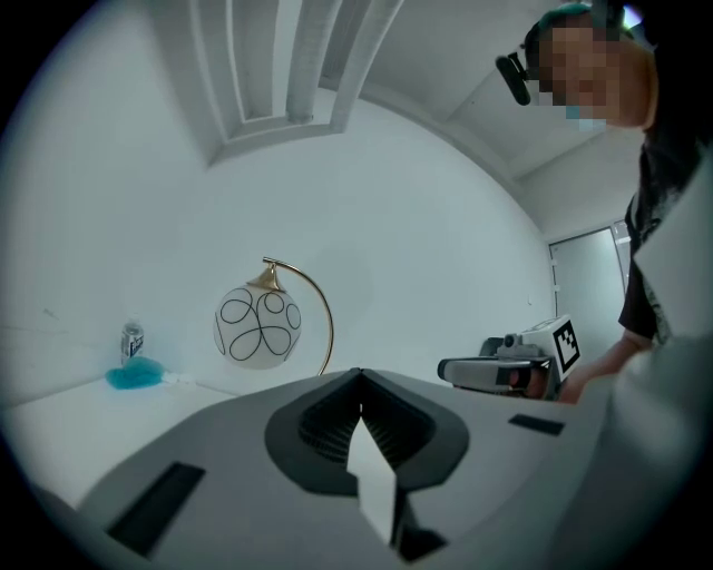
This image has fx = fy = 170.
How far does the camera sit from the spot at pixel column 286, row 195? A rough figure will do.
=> 0.55m.
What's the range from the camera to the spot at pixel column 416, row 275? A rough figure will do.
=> 0.66m.
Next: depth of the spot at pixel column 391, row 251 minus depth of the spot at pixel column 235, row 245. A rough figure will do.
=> 0.16m.
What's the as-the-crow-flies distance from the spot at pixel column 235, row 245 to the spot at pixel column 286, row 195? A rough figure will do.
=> 0.26m.
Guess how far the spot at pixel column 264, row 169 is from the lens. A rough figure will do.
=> 0.54m.
